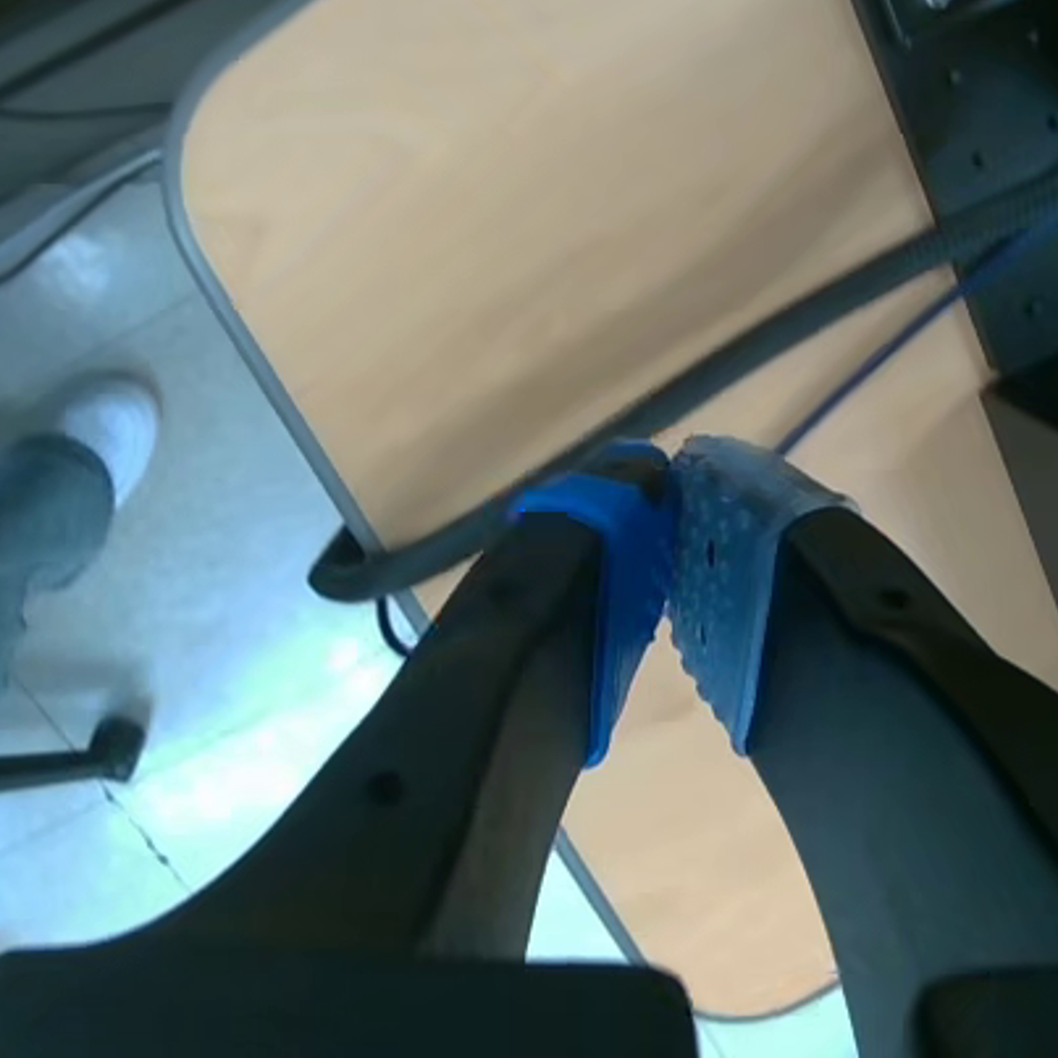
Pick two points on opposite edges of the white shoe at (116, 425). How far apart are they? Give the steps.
Physical size ≈ 10.0 cm
Edge pixels: (85, 386), (147, 464)
Size in pixels = √((147 − 85)² + (464 − 386)²) = 100 px
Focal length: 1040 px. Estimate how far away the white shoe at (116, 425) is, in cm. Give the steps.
Distance from the camera = focal length × physical size ÷ size in pixels = 1040 × 10.0 ÷ 100 = 104.0 cm
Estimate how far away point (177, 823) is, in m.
1.212
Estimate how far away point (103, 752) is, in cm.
114.7
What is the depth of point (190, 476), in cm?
109.7
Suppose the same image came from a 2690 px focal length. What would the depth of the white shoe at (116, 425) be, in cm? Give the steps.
Distance from the camera = focal length × physical size ÷ size in pixels = 2690 × 10.0 ÷ 100 = 269.0 cm
